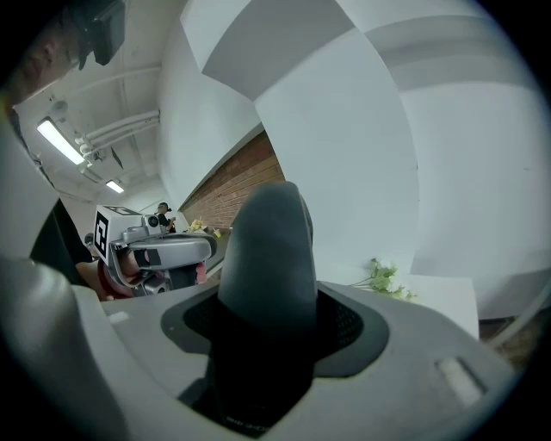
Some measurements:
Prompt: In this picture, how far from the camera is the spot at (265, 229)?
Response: 8.6 centimetres

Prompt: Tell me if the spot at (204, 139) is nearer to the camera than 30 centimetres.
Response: no

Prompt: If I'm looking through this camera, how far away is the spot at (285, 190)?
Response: 10.7 centimetres

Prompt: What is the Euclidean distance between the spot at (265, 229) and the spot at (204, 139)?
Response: 104.0 centimetres

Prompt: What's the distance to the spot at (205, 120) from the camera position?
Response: 68.4 centimetres

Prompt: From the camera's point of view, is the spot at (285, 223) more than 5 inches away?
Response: no

